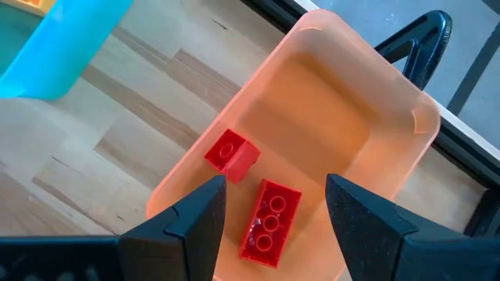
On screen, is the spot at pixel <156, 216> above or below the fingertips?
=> below
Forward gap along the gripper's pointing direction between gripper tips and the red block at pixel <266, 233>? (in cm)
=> 7.0 cm
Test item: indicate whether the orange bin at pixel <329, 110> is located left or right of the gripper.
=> right
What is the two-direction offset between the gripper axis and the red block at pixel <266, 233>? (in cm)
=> left: 0.1 cm and down: 8.6 cm
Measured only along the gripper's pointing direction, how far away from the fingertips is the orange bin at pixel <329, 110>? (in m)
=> 0.140 m
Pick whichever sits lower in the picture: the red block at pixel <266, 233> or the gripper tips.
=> the red block at pixel <266, 233>
